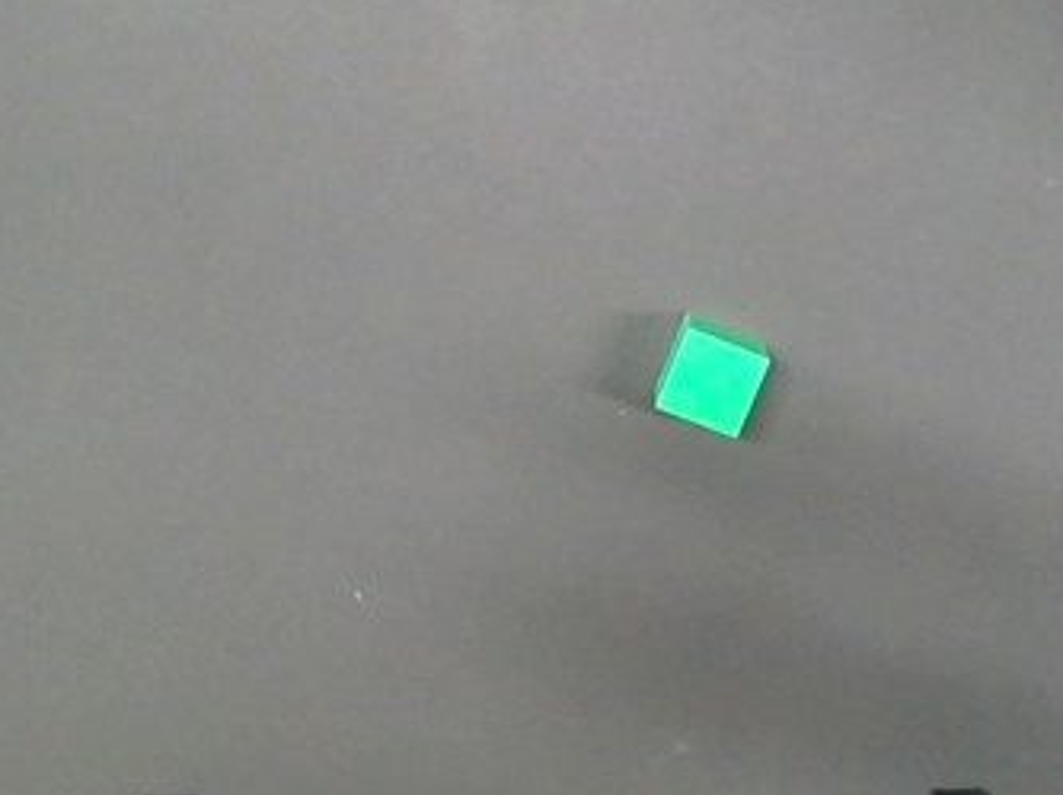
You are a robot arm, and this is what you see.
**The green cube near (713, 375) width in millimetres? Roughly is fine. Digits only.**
38

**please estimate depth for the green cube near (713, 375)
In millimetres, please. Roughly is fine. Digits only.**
490

